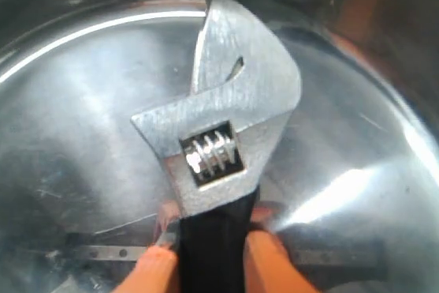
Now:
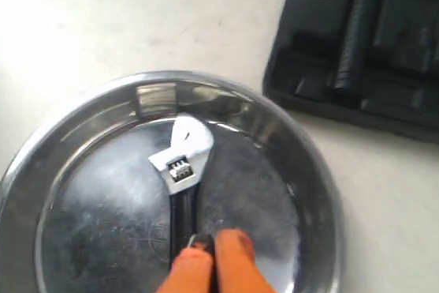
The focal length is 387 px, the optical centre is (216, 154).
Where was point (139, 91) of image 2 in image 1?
out of view
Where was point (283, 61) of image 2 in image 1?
out of view
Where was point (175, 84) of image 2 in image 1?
out of view
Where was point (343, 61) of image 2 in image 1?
out of view
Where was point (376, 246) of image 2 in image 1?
out of view
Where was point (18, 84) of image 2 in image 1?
out of view
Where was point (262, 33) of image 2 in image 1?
out of view
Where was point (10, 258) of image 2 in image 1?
out of view
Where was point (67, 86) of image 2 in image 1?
out of view
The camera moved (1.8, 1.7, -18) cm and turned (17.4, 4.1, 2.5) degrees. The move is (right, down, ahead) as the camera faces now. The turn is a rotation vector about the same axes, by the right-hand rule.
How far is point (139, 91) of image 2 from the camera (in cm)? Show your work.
In image 1: out of view, so can't triangulate
Estimated depth ~ 28.4 cm
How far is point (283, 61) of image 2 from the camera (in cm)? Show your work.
In image 1: out of view, so can't triangulate
Estimated depth ~ 30.6 cm
